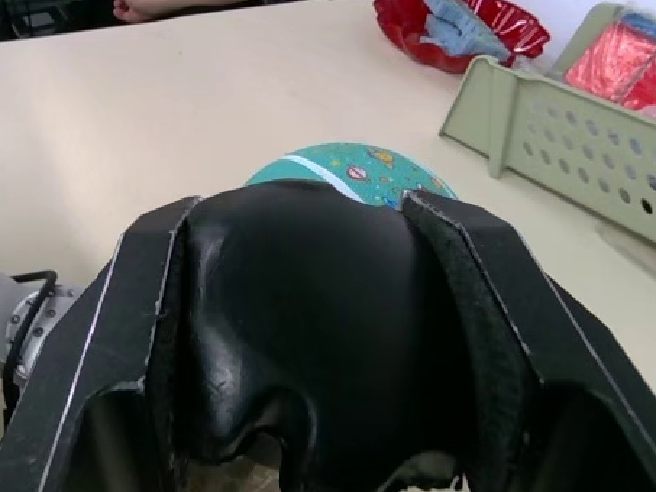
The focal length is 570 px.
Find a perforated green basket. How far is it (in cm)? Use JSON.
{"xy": [635, 170], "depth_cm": 49.6}
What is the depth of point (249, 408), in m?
0.062
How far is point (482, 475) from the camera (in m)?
0.065
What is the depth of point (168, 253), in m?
0.071
